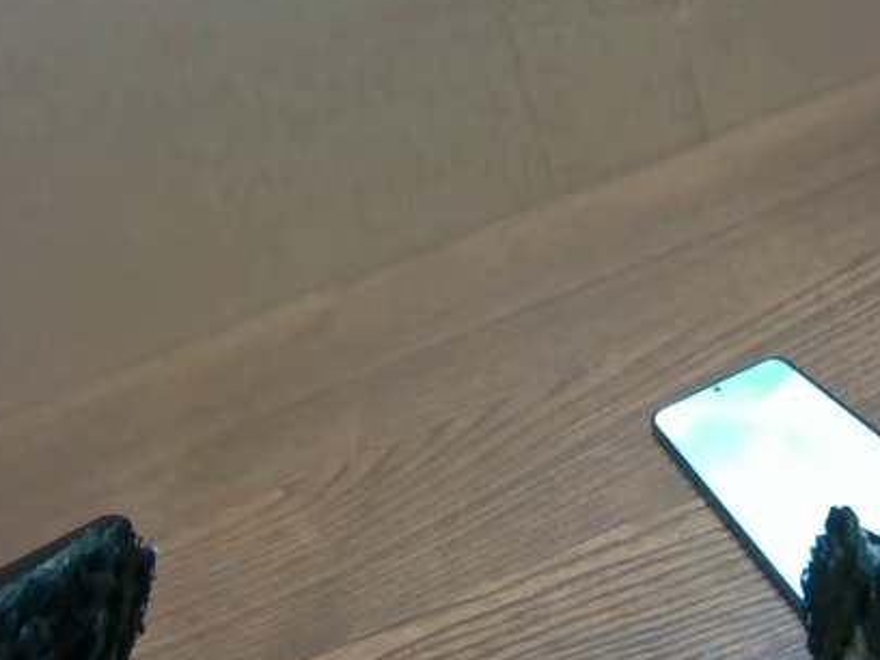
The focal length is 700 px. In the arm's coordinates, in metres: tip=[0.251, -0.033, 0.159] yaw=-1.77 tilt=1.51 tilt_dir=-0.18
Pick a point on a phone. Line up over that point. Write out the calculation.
Phone: at (853, 490)
Where the gripper would land: below the picture
Offset right in the picture ~ 0.102 m
Offset up in the picture ~ 0.137 m
Picture right, in the arm's axes = (cos(yaw), sin(yaw)) = (cos(-1.77), sin(-1.77)) = (-0.198, -0.980)
Picture up, in the arm's axes = (-sin(yaw), cos(yaw)) = (0.980, -0.198)
Move = offset right * picture right + offset up * picture up = 0.102 * (-0.198, -0.980) + 0.137 * (0.980, -0.198) = (0.114, -0.127) m
Goal = tip + move = (0.251, -0.033) + (0.114, -0.127) = (0.365, -0.160) m
Length of the move = sqrt(0.114**2 + (-0.127)**2) = 0.171 m
Lined up already (within 0.02 m)? 0.171 >= 0.02, so no
